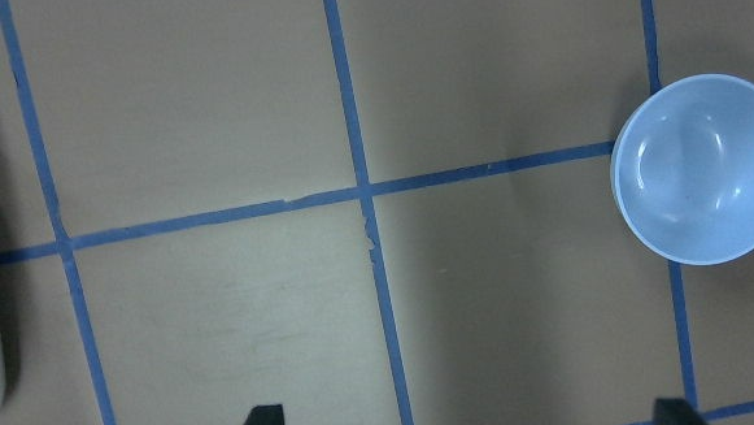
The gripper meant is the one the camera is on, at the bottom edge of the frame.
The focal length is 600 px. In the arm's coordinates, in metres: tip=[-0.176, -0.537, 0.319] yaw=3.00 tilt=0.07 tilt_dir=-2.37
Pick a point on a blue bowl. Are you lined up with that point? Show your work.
Blue bowl: at (705, 157)
Spot straight below the gripper: (421, 246)
Error right in the image ≈ 0.226 m
Error up in the image ≈ 0.066 m
Image right, in the arm's axes = (cos(yaw), sin(yaw)) = (cos(3.00), sin(3.00)) = (-0.990, 0.141)
Image up, in the arm's axes = (-sin(yaw), cos(yaw)) = (-0.141, -0.990)
Move = error right × image right + error up × image up = 0.226 × (-0.990, 0.141) + 0.066 × (-0.141, -0.990) = (-0.233, -0.033) m
New position = tip + move = (-0.176, -0.537) + (-0.233, -0.033) = (-0.409, -0.570) m
Distance to move = √((-0.233)² + (-0.033)²) = 0.235 m
Lined up (within 0.02 m)? 0.235 ≥ 0.02, so no
